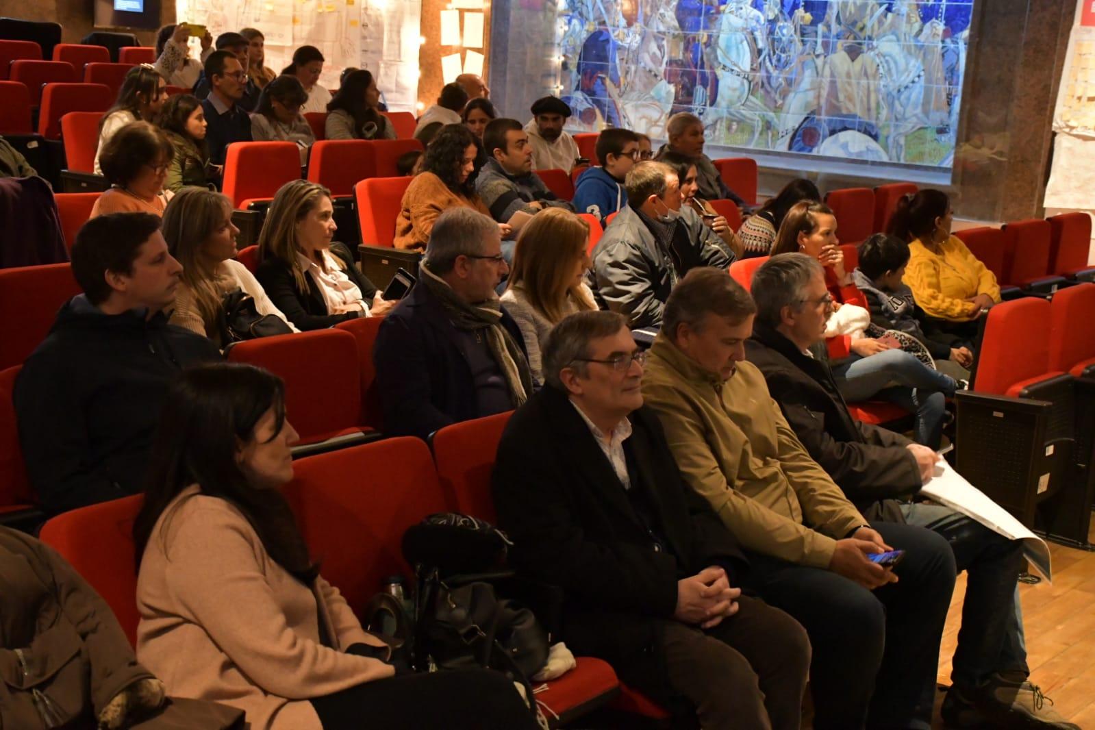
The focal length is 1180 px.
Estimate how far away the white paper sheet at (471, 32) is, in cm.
1209.4
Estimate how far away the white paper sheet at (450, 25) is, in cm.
1214.1
